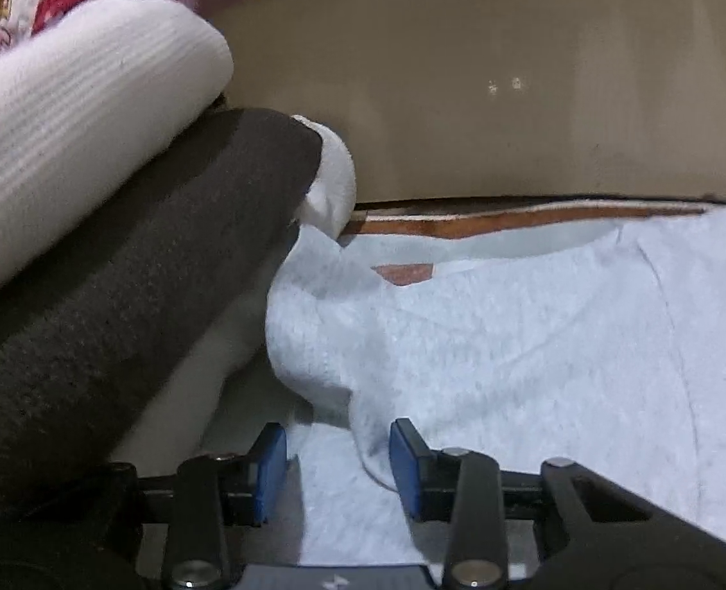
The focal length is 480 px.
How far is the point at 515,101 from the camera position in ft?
0.846

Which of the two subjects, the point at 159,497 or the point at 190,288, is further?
the point at 190,288

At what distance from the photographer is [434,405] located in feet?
0.519

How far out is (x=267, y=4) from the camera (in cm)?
25.9

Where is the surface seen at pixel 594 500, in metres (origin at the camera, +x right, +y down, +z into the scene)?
(0.047, 0.040, 0.082)

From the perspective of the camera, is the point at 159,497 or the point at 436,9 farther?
the point at 436,9

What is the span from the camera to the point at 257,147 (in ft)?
0.590

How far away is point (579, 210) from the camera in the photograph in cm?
26.1

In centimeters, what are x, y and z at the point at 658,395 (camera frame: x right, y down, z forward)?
(10.3, 3.3, 14.1)

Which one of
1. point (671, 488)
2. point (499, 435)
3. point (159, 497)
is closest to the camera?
point (159, 497)

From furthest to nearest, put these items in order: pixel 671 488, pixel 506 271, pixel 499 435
pixel 506 271
pixel 499 435
pixel 671 488

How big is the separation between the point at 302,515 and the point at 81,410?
7.3cm

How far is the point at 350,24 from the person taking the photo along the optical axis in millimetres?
257

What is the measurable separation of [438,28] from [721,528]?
0.271m

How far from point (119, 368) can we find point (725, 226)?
0.286 m

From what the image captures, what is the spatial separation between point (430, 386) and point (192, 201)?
0.102m

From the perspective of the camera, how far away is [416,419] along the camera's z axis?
154 millimetres

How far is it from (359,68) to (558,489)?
0.263 meters

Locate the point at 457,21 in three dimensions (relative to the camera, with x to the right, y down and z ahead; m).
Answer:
(0.055, -0.157, 0.239)

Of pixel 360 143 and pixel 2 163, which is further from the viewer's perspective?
pixel 360 143

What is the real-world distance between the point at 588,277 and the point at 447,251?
0.073 metres

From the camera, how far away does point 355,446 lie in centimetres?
15.0

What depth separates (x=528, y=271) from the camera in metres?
0.211
